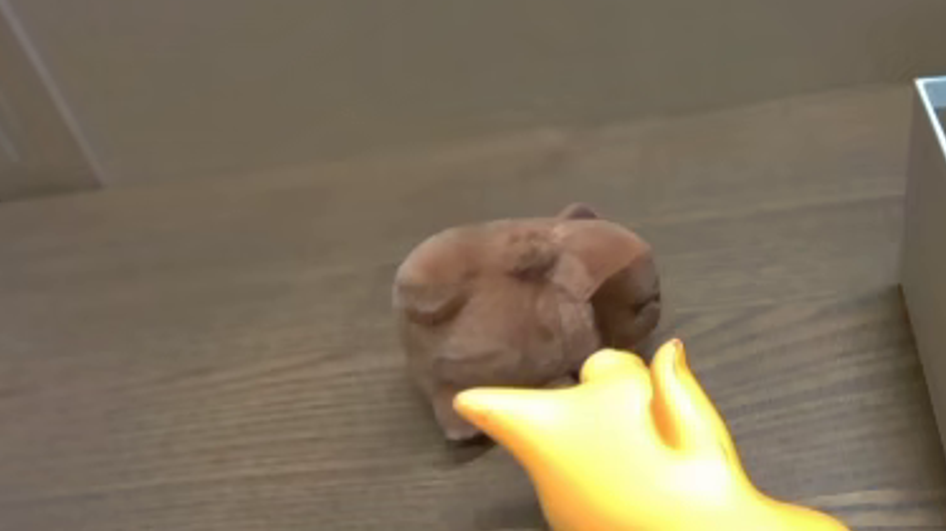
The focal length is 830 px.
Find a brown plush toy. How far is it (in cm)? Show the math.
Location: (529, 292)
Endpoints: (407, 362), (635, 235)
Span in pixels = √((635 − 407)² + (362 − 235)²) = 261 px
Real span ≈ 10.6 cm
Depth = focal length × real span / span in pixels = 830 × 10.6 / 261 = 33.7 cm
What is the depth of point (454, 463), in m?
0.340
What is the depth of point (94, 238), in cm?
58.1
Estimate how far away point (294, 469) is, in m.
0.354
